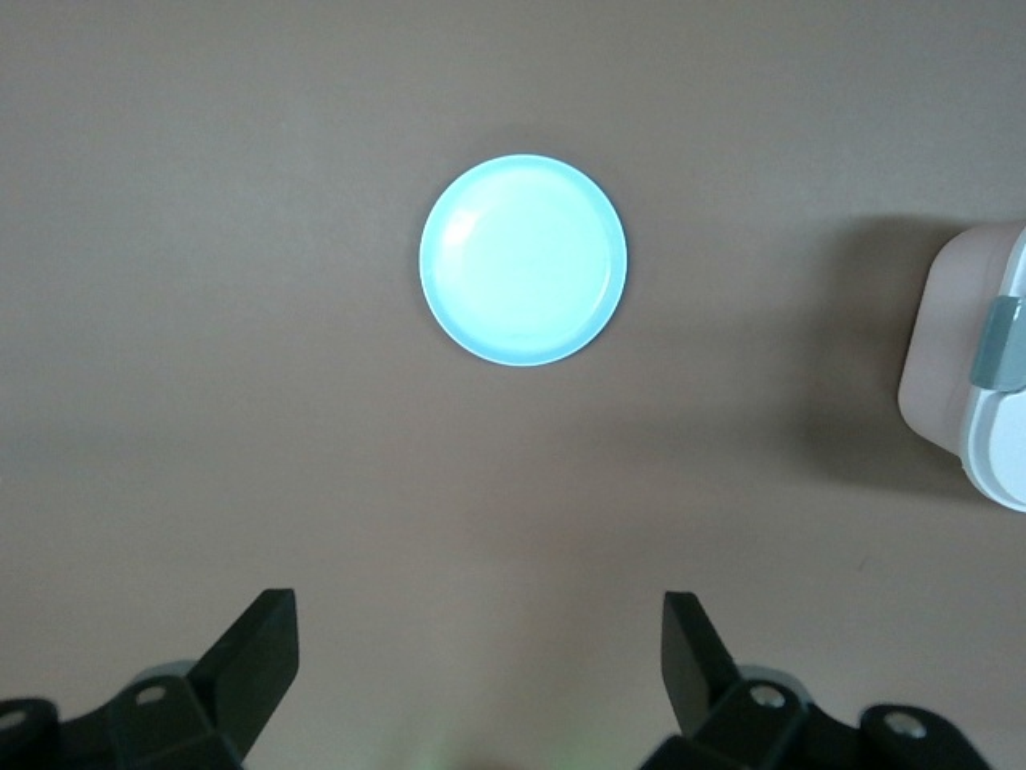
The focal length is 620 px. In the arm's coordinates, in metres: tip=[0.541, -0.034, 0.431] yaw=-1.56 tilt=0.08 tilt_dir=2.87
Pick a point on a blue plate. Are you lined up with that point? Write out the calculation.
Blue plate: pixel (521, 244)
Spot straight below the gripper: (517, 380)
Gap right in the image: about 0.006 m
Gap up in the image: about 0.126 m
Image right, in the arm's axes = (cos(yaw), sin(yaw)) = (cos(-1.56), sin(-1.56)) = (0.011, -1.000)
Image up, in the arm's axes = (-sin(yaw), cos(yaw)) = (1.000, 0.011)
Move = gap right * image right + gap up * image up = 0.006 * (0.011, -1.000) + 0.126 * (1.000, 0.011) = (0.126, -0.005) m
Goal = tip + move = (0.541, -0.034) + (0.126, -0.005) = (0.667, -0.039) m
Distance to move = sqrt(0.126^2 + (-0.005)^2) = 0.126 m
Lined up (within 0.02 m)? 0.126 >= 0.02, so no
